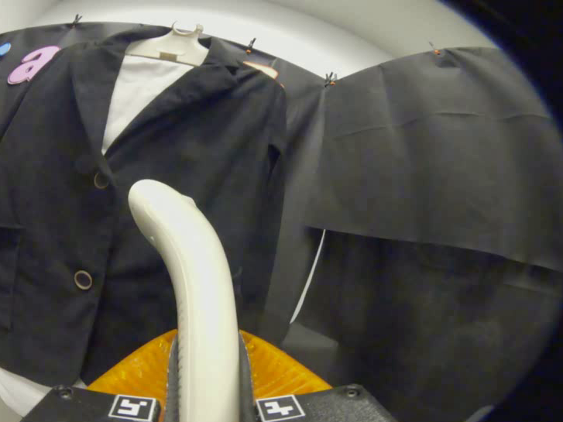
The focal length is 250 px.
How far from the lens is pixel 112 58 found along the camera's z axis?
0.739 feet

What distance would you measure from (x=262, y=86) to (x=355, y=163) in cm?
47.8

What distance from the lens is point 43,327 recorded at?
0.473 ft

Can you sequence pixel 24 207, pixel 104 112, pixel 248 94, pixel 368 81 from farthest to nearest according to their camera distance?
pixel 368 81
pixel 248 94
pixel 104 112
pixel 24 207

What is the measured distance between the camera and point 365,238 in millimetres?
722

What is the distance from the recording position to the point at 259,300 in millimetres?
399

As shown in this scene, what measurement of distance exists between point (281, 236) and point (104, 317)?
68.2 centimetres

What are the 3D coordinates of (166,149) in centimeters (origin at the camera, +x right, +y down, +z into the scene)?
(-12.6, -8.4, 25.3)

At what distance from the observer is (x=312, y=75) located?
0.916 meters

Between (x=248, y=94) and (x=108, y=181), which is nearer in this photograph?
(x=108, y=181)

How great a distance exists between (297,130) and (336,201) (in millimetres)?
337

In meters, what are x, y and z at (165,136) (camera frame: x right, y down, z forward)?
(-0.126, -0.101, 0.252)

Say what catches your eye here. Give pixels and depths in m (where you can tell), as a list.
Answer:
- steamer (191,298): 0.101 m
- hanger (175,44)

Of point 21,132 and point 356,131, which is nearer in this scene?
point 21,132

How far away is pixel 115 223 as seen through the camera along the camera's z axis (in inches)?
8.46

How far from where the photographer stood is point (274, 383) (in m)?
0.077

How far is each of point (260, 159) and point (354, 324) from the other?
63.8 centimetres

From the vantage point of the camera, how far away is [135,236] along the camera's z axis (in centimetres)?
22.7
